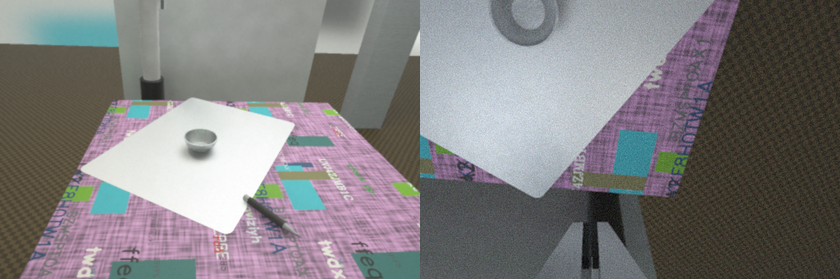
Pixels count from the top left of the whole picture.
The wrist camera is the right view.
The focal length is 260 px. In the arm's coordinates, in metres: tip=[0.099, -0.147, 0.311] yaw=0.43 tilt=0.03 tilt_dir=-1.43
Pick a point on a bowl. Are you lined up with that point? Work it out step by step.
Bowl: pixel (524, 21)
Spot straight below the gripper: (590, 64)
Gap right in the image ≈ -0.087 m
Gap up in the image ≈ 0.058 m
Image right, in the arm's axes = (cos(yaw), sin(yaw)) = (cos(0.43), sin(0.43)) = (0.909, 0.417)
Image up, in the arm's axes = (-sin(yaw), cos(yaw)) = (-0.417, 0.909)
Move = gap right * image right + gap up * image up = -0.087 * (0.909, 0.417) + 0.058 * (-0.417, 0.909) = (-0.103, 0.016) m
Target = tip + move = (0.099, -0.147) + (-0.103, 0.016) = (-0.004, -0.131) m
Distance to move = sqrt((-0.103)^2 + 0.016^2) = 0.104 m
Lined up (within 0.02 m)? 0.104 >= 0.02, so no
